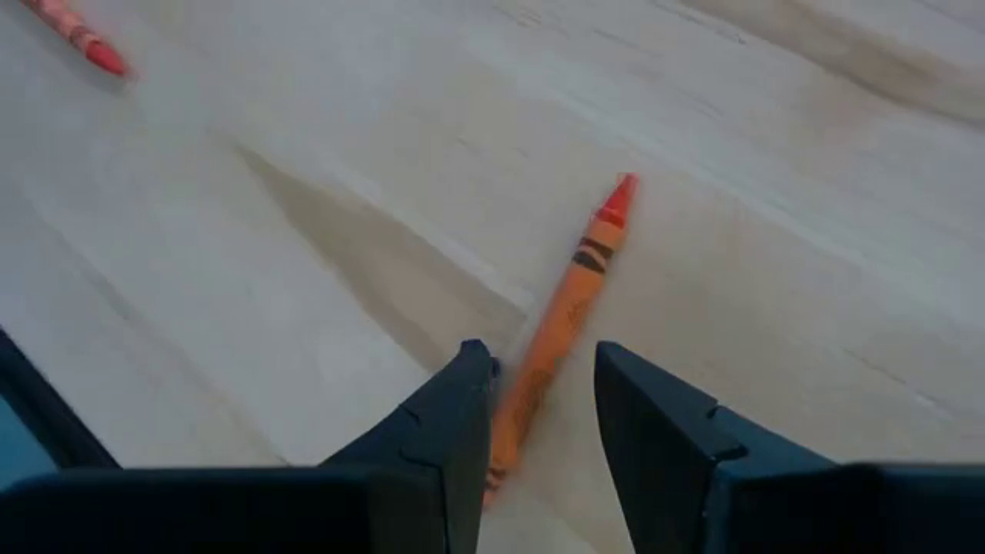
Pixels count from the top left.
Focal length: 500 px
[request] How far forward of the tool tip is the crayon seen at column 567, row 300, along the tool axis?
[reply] approx. 1.9 centimetres
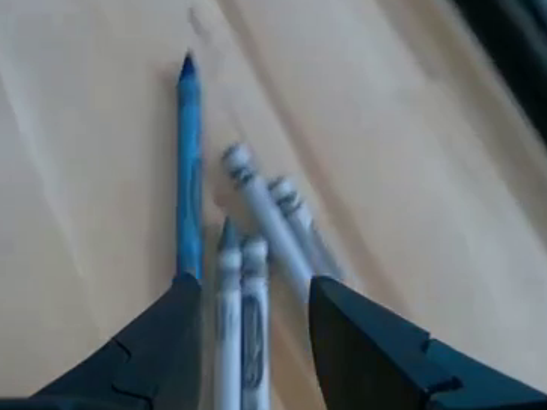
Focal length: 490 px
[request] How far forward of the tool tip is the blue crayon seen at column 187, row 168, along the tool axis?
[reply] approx. 6.9 centimetres
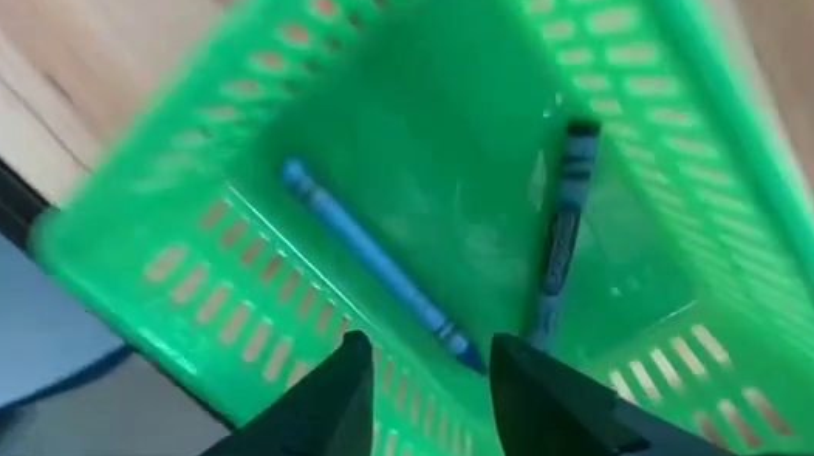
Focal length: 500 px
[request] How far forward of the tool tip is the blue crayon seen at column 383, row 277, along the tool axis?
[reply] approx. 4.9 centimetres
